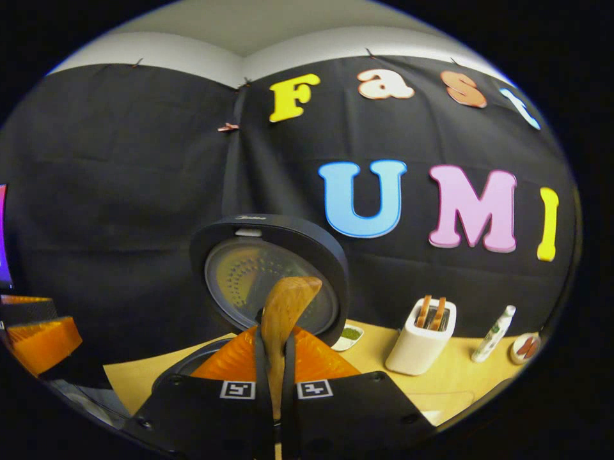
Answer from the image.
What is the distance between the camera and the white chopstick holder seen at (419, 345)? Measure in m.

0.339 m

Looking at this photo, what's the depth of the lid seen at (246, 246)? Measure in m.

0.245 m

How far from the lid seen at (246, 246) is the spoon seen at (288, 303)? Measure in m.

0.147 m

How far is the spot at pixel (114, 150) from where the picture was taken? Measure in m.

0.556 m

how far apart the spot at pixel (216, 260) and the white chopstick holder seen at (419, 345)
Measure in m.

0.467 m

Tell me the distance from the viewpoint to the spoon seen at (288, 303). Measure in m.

0.115 m

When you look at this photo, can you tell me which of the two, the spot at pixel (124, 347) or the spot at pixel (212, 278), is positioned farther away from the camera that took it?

the spot at pixel (124, 347)

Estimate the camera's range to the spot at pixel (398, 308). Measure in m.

0.659 m

